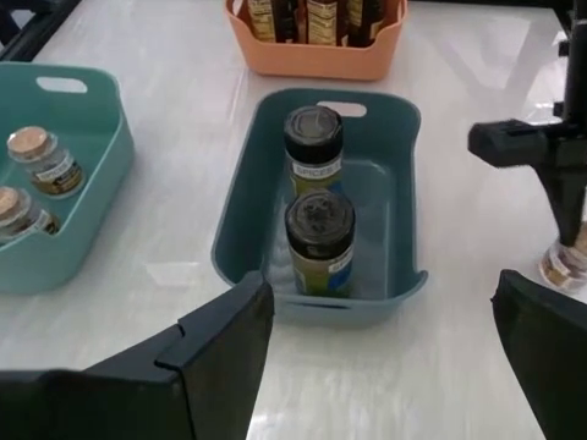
From the fingertips, how far forward (along the gripper axis) is the yellow-lidded spice jar at pixel column 47, row 160? Use inches. No need to be exact. Reply in plain English. In the gripper's forward direction, the gap from the tips to the yellow-lidded spice jar at pixel column 47, row 160 measures 9 in.
Determine whether the yellow-lidded spice jar at pixel column 47, row 160 is positioned to the right of the gripper in the frame. Reply YES or NO. NO
Give the lateral move that would center the gripper on the dark spice jar at pixel column 319, row 214. Use inches. No need to be exact. Reply in plain English. The horizontal offset in the image from the tool tip to the dark spice jar at pixel column 319, row 214 is 1 in to the left.
What's the distance from my viewpoint to the dark spice jar at pixel column 319, row 214? Use inches. No need to be exact. Reply in plain English. The picture puts the dark spice jar at pixel column 319, row 214 at a depth of 10 in.
